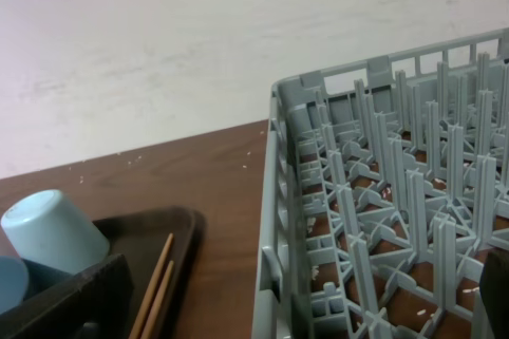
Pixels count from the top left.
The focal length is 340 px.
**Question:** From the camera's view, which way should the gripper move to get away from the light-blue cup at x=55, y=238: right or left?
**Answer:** Right

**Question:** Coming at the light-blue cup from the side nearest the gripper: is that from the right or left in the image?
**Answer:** Right

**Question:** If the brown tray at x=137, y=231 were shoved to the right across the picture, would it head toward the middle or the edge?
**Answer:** The middle

